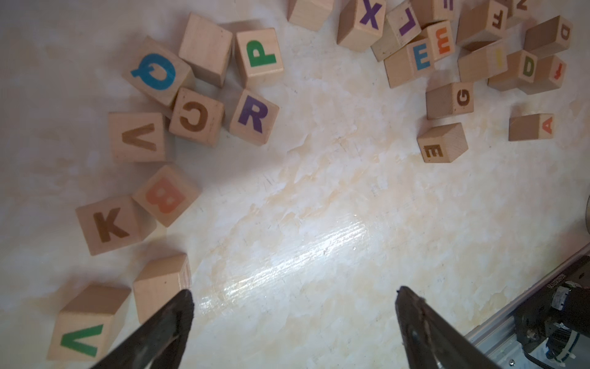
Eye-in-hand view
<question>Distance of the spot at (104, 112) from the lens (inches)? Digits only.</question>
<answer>5.9</answer>
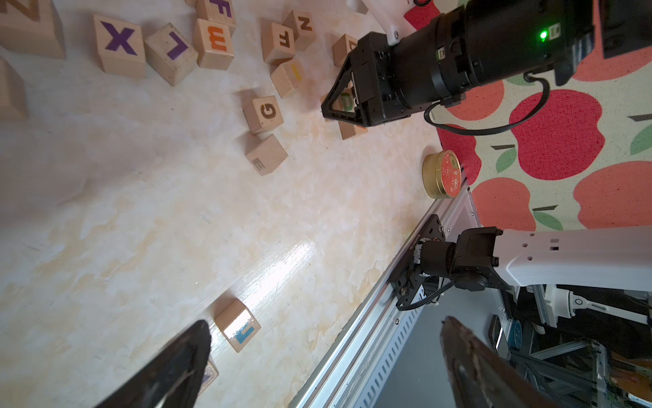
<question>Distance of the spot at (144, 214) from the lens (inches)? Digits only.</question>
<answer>8.0</answer>
